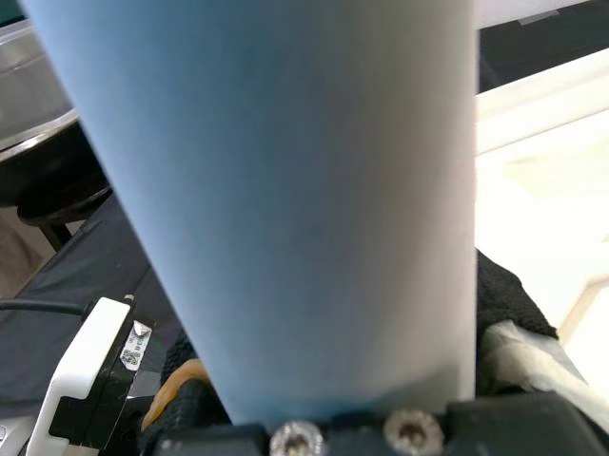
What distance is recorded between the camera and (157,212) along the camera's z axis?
0.166ft

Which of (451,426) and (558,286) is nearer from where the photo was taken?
(451,426)

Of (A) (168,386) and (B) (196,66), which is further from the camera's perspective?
(A) (168,386)

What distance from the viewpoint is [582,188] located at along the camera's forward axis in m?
0.287

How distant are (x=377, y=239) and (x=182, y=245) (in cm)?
2.6

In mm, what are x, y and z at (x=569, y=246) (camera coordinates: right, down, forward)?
(171, 14, 246)

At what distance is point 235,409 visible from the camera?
0.069 m

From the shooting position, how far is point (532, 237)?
0.260 m

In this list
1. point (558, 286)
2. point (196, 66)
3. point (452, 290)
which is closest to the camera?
point (196, 66)

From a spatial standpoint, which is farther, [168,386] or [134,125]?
[168,386]

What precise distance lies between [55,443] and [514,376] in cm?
14.3

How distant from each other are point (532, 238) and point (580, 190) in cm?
7.0

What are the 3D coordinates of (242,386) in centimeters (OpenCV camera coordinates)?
(-1.0, 2.8, 6.5)

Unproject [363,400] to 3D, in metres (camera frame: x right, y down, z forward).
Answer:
(0.010, 0.029, 0.063)

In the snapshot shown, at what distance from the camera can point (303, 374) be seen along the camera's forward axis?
6.1 cm

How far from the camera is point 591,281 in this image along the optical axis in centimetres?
23.5

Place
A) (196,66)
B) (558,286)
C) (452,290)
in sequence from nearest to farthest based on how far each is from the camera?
1. (196,66)
2. (452,290)
3. (558,286)

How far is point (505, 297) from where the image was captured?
70mm

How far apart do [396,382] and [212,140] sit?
0.158 feet

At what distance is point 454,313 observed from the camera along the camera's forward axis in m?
0.063

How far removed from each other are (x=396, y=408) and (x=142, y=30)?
6.6 centimetres

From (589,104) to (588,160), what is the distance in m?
0.103

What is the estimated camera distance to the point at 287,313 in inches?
2.16
